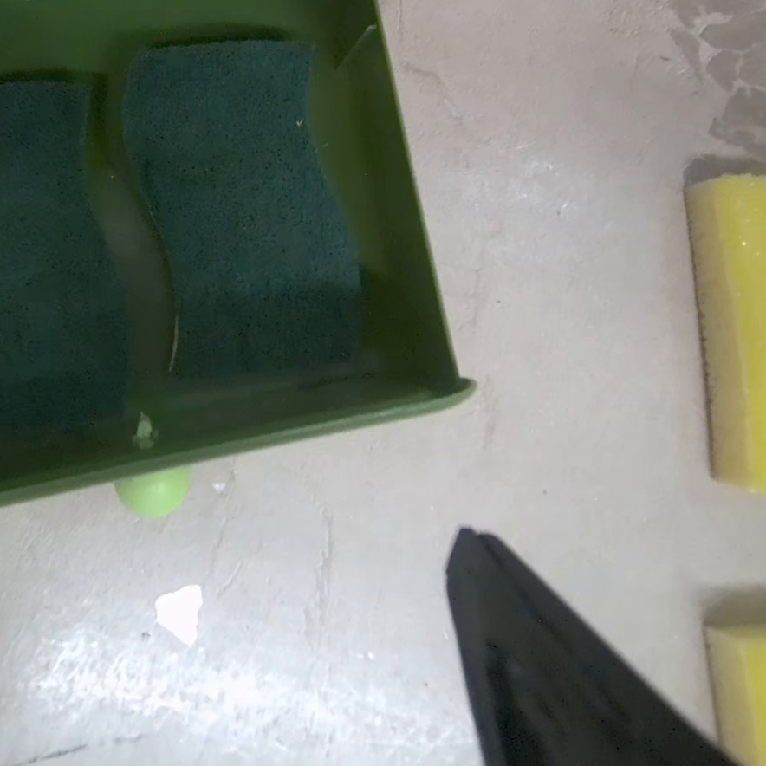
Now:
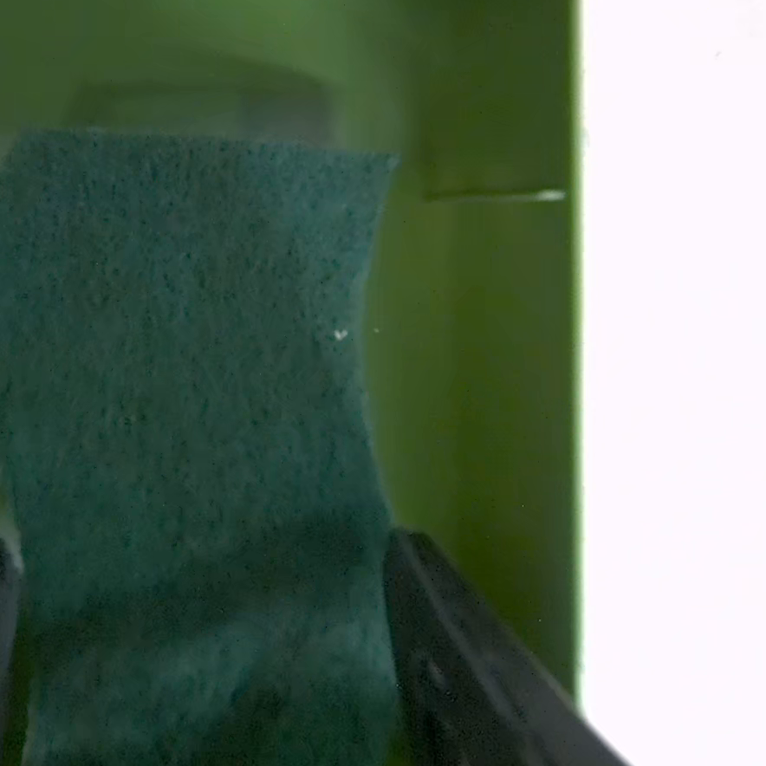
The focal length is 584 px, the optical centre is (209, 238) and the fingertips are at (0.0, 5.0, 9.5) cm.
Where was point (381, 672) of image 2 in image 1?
[348, 284]
